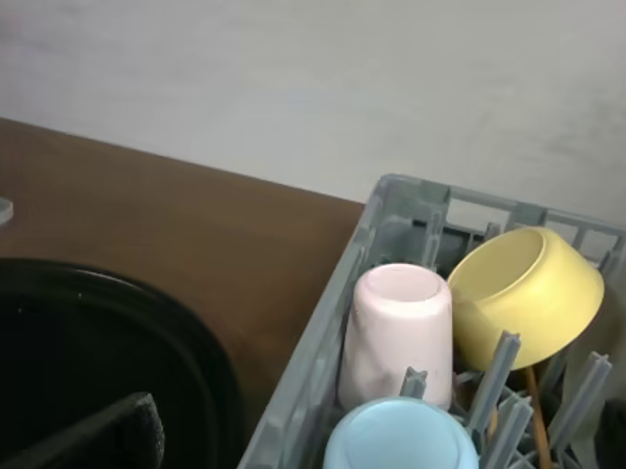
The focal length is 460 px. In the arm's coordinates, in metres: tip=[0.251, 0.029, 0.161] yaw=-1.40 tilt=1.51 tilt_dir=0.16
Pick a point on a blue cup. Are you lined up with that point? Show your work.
Blue cup: pixel (395, 457)
Going straight down, the gripper lands: below the image
Offset right in the image ≈ 0.018 m
Offset up in the image ≈ 0.042 m
Image right, in the arm's axes = (cos(yaw), sin(yaw)) = (cos(-1.40), sin(-1.40)) = (0.170, -0.985)
Image up, in the arm's axes = (-sin(yaw), cos(yaw)) = (0.985, 0.170)
Move = offset right × image right + offset up × image up = 0.018 × (0.170, -0.985) + 0.042 × (0.985, 0.170) = (0.044, -0.011) m
Goal = tip + move = (0.251, 0.029) + (0.044, -0.011) = (0.295, 0.018) m
Distance to move = √(0.044² + (-0.011)²) = 0.045 m
Lined up (within 0.02 m)? 0.045 ≥ 0.02, so no
